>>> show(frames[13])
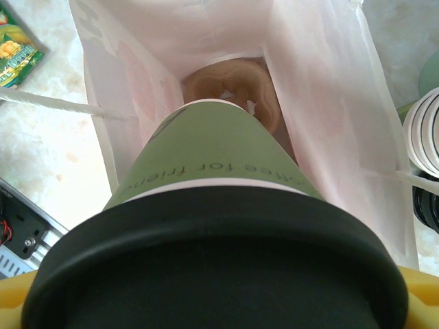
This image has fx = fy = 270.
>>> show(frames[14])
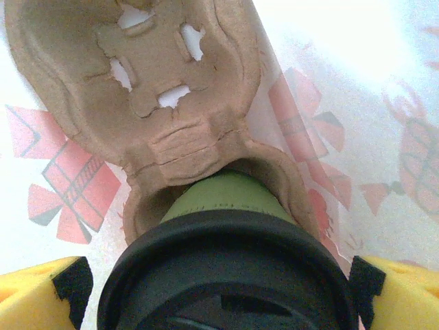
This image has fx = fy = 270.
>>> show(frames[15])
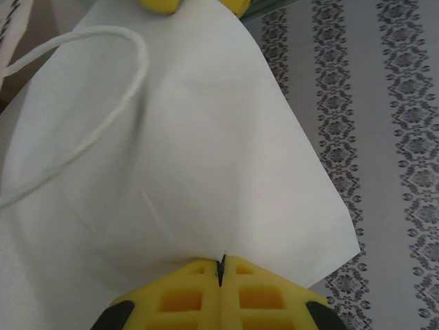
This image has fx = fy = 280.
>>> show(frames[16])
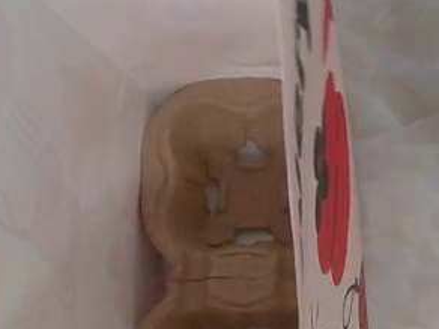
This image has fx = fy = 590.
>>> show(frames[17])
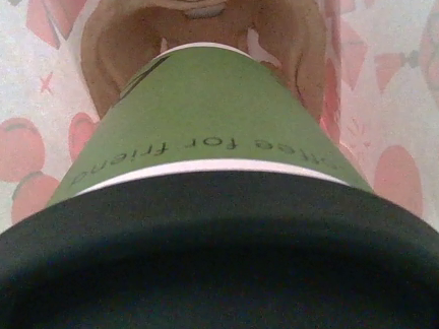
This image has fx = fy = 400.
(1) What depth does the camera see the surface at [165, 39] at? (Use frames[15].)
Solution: 115 mm.
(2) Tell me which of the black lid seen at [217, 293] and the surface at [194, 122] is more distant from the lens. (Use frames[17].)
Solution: The farther one is the surface at [194, 122].
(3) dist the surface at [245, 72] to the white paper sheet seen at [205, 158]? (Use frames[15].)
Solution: Estimated: 38 mm.
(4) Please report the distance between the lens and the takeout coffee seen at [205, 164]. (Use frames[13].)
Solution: Roughly 68 mm from the viewpoint.
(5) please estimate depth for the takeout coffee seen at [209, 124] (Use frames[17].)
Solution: It's 74 mm away.
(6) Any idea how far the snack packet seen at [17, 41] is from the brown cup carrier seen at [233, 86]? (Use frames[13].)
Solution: approx 317 mm
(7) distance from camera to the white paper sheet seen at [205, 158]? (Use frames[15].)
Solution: Depth: 104 mm.
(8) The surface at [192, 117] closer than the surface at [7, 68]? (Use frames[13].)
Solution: yes
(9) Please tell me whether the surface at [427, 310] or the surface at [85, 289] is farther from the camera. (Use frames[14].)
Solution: The surface at [85, 289] is more distant.
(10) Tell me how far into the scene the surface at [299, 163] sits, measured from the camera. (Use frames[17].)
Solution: Somewhere near 65 mm.
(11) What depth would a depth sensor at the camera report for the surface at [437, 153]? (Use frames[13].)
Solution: About 214 mm from the camera.
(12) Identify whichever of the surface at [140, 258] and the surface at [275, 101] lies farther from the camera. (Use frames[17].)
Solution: My answer is the surface at [275, 101].
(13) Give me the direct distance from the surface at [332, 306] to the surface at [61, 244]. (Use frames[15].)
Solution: 504 mm
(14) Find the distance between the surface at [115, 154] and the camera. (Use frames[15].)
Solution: Depth: 110 mm.
